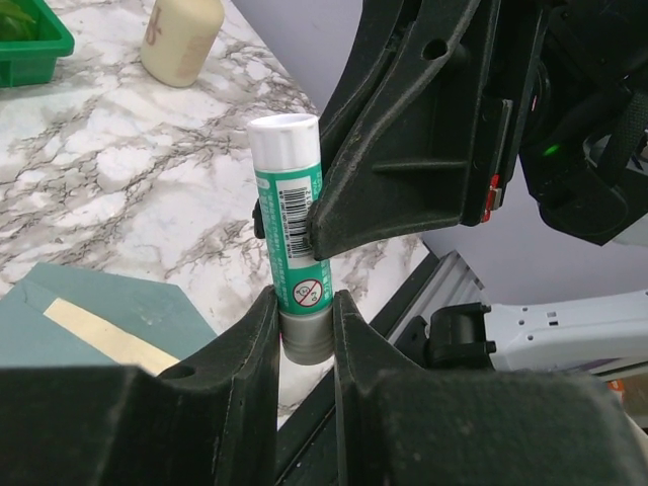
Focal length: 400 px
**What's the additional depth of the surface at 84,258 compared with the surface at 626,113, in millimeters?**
167

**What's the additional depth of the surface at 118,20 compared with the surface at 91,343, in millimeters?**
199

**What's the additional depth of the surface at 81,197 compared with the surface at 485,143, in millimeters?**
244

